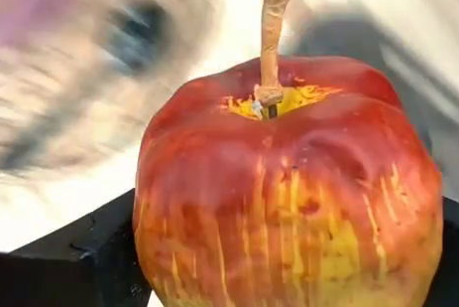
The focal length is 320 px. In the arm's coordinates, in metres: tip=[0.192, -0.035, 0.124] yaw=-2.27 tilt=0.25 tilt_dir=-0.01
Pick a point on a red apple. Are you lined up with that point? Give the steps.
Red apple: at (286, 193)
Spot straight below the gripper: (279, 184)
Offset right in the image ≈ 0.004 m
Offset up in the image ≈ 0.015 m (measured in the arm's xy plane; from this camera angle, the point appears below the landing spot)
Image right, in the arm's axes = (cos(yaw), sin(yaw)) = (cos(-2.27), sin(-2.27)) = (-0.644, -0.765)
Image up, in the arm's axes = (-sin(yaw), cos(yaw)) = (0.765, -0.644)
Move = offset right * image right + offset up * image up = 0.004 * (-0.644, -0.765) + 0.015 * (0.765, -0.644) = (0.009, -0.013) m
Goal = tip + move = (0.192, -0.035) + (0.009, -0.013) = (0.201, -0.048) m
Length of the move = sqrt(0.009^2 + (-0.013)^2) = 0.016 m
Lined up (within 0.02 m)? 0.016 < 0.02, so yes
